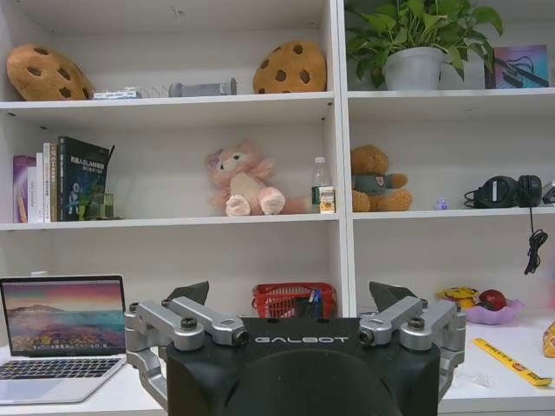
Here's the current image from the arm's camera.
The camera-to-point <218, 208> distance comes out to 117 centimetres.
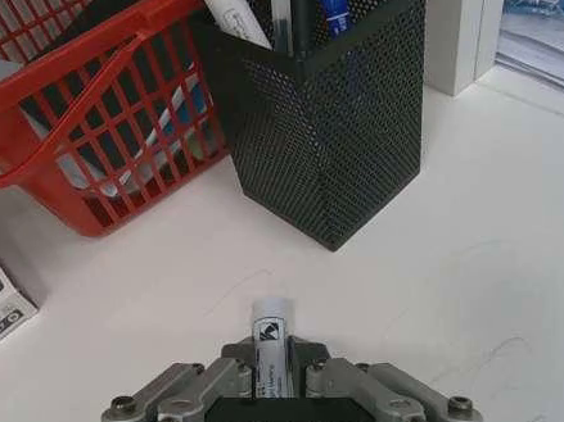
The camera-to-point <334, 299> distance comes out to 24 centimetres.
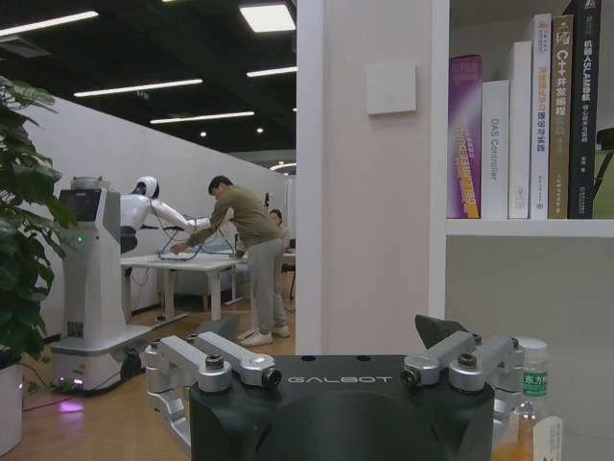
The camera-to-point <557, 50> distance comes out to 43 centimetres.
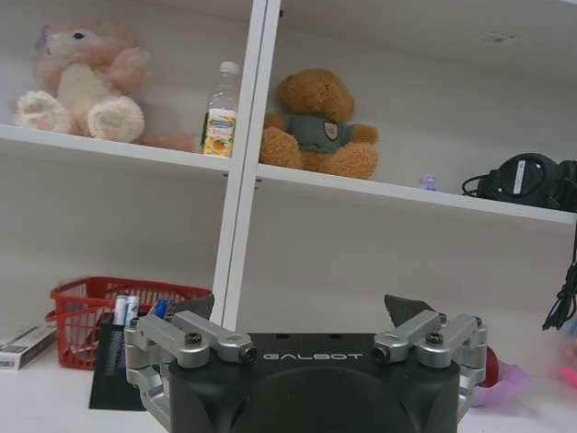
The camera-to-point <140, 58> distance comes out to 60 centimetres.
